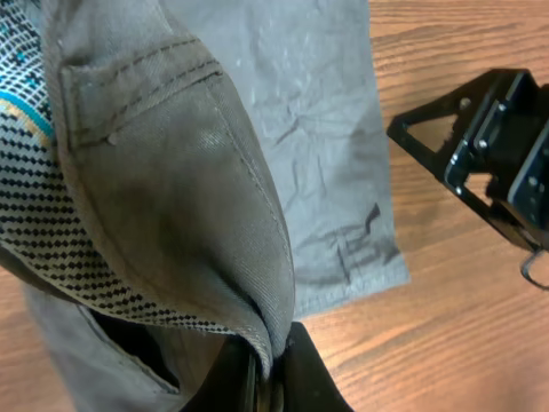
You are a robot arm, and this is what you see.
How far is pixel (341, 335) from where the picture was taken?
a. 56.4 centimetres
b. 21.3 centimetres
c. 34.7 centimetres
c
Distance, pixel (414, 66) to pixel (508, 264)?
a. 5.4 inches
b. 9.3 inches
b
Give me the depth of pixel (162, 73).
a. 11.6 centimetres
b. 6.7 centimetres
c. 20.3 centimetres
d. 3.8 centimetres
c
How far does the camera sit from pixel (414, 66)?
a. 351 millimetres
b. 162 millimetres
a
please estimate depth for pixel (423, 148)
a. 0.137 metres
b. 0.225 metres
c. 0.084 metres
b
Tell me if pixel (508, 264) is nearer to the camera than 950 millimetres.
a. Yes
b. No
a
